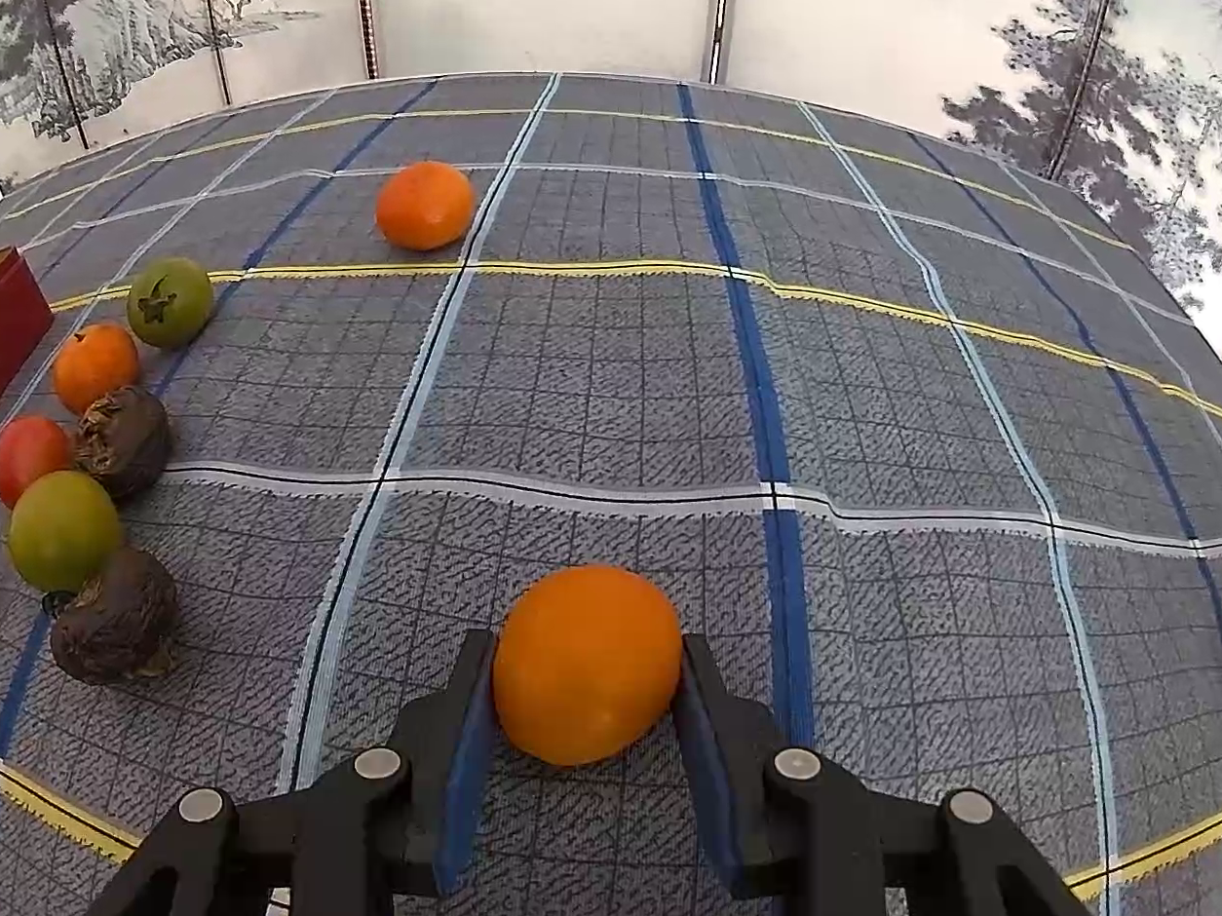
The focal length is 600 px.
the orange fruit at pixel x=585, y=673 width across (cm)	3.3
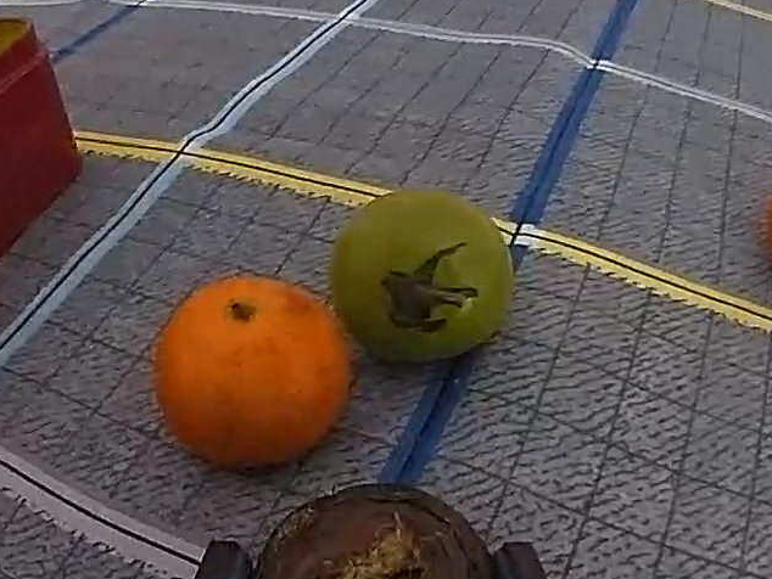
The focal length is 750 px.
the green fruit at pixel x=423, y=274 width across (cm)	3.6
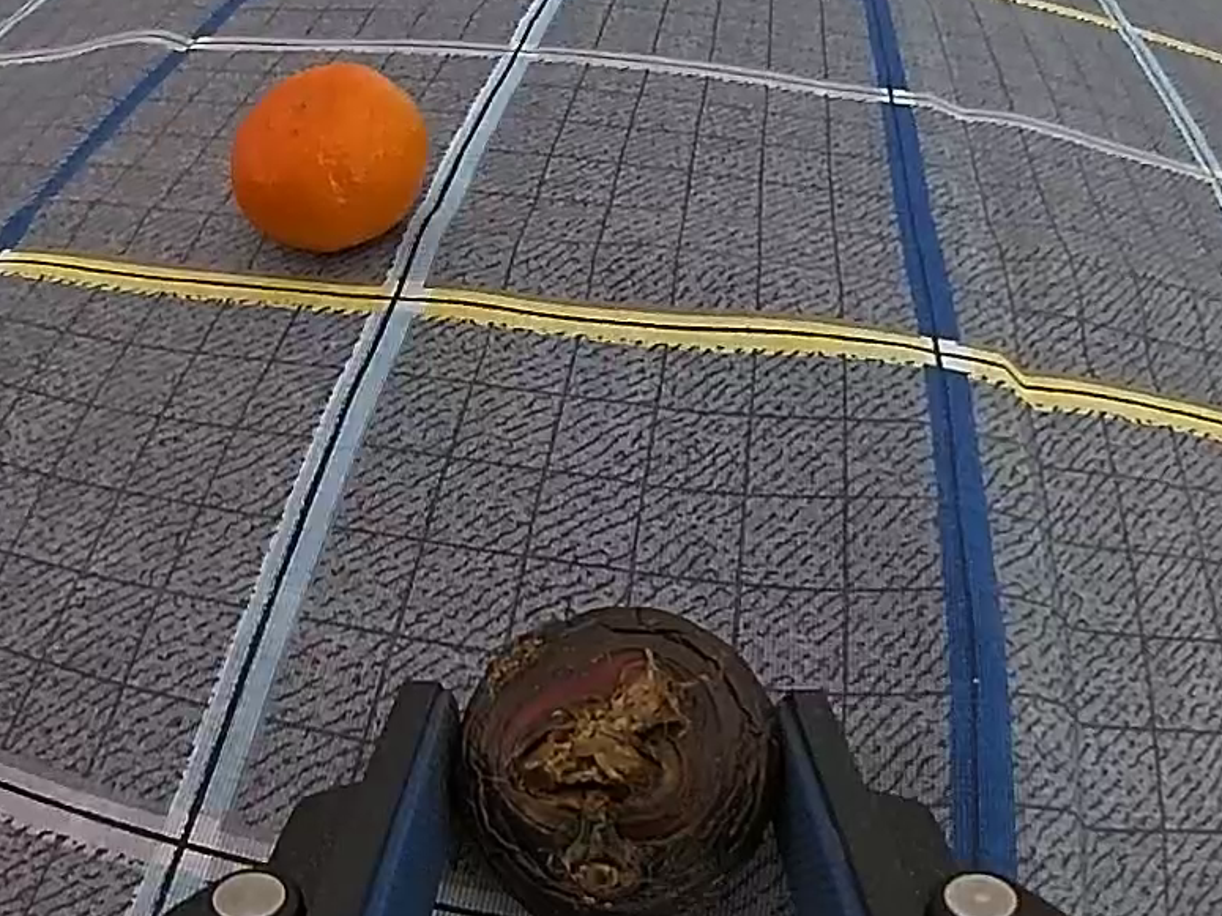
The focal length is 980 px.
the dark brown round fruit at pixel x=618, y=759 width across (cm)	3.7
